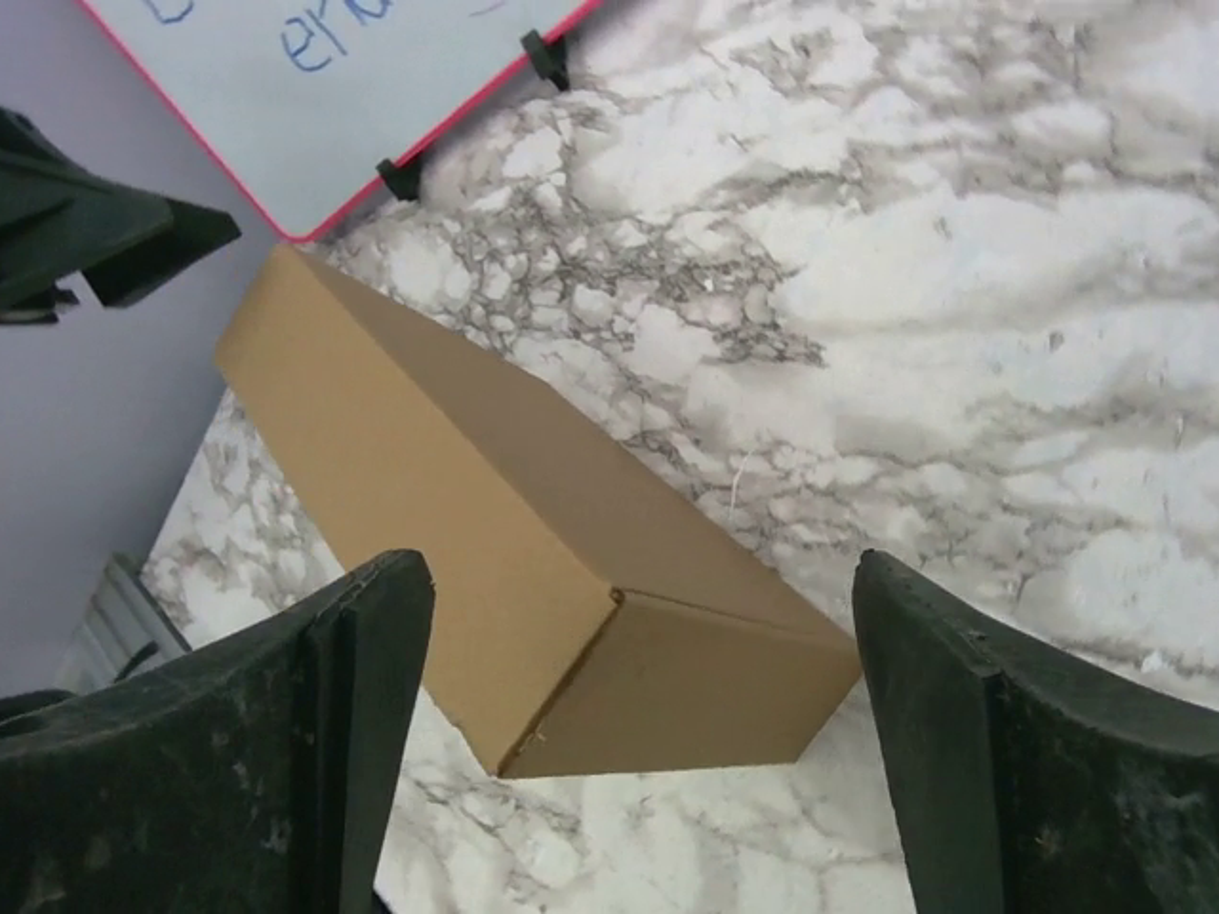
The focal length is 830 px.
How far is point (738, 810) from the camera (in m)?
0.37
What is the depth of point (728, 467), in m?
0.42
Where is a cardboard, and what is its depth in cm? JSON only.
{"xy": [633, 655], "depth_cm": 22.5}
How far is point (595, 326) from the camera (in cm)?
49.8
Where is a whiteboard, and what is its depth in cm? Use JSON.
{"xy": [313, 86], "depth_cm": 60.9}
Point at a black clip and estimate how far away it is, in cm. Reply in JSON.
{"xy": [549, 52], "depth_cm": 55.7}
